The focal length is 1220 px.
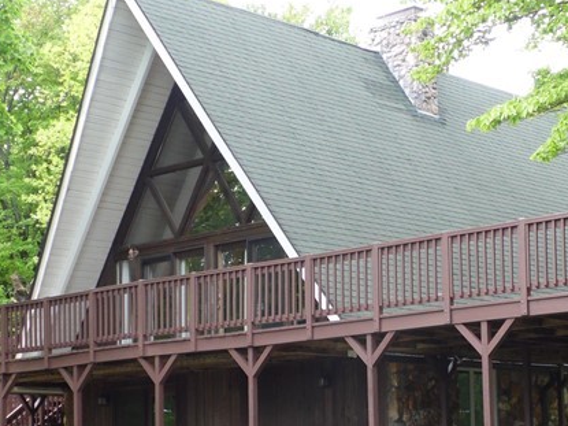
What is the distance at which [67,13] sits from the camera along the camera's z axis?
146 feet

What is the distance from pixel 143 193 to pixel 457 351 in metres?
7.01

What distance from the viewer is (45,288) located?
2297cm

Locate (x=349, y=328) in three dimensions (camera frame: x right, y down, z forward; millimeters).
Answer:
(904, 1581, 16626)

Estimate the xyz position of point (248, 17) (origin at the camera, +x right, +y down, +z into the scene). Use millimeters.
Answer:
(-681, -3770, 24025)

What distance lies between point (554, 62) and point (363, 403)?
686 centimetres

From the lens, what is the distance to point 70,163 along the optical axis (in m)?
21.9

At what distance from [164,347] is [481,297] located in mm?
5620

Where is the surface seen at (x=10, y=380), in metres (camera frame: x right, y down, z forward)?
(-4.83, 2.95, 21.43)

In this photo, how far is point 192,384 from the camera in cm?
2182

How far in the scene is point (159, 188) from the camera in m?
22.6

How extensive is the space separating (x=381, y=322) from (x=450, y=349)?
3065 millimetres

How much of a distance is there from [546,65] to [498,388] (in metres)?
7.96

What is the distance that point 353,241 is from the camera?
1912 cm

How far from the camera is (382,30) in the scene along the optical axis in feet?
90.6

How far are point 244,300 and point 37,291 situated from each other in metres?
6.52

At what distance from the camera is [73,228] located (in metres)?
22.5

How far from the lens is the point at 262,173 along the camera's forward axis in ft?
62.1
